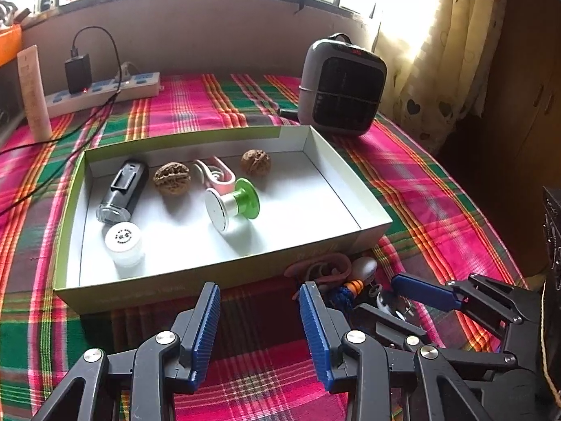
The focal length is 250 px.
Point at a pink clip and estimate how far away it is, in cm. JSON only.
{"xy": [213, 171], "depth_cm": 22.2}
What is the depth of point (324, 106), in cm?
29.2
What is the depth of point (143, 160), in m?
0.219
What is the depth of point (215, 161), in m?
0.224
